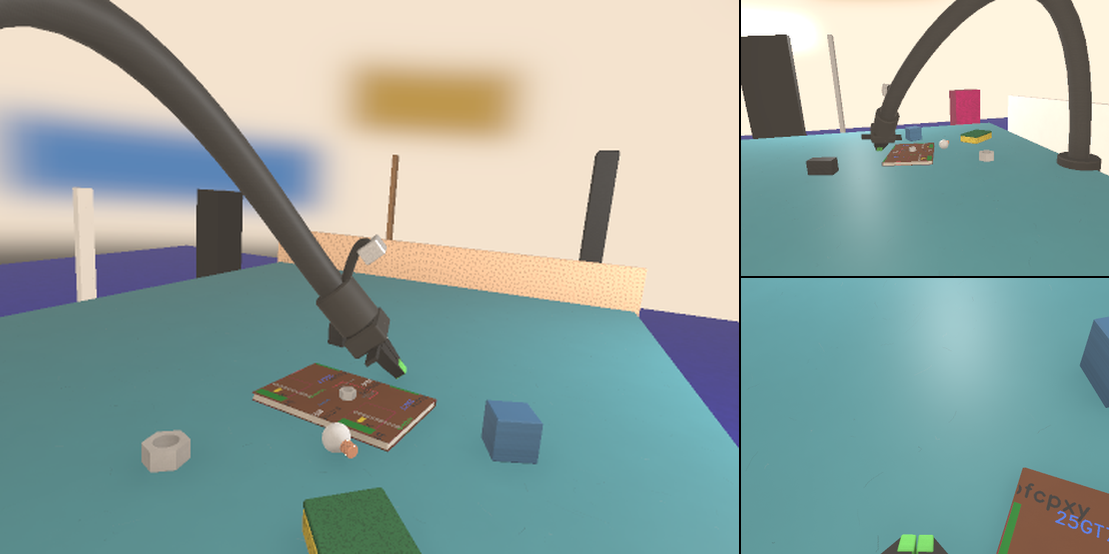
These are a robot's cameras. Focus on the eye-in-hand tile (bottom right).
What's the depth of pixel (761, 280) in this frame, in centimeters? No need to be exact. 47 centimeters.
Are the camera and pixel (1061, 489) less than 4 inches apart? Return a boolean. False
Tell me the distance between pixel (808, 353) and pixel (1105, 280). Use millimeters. 342 millimeters.
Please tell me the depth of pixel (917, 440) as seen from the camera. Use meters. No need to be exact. 0.23 meters.
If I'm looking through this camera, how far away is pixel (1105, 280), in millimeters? 320 millimeters.
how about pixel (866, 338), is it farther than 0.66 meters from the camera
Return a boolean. False
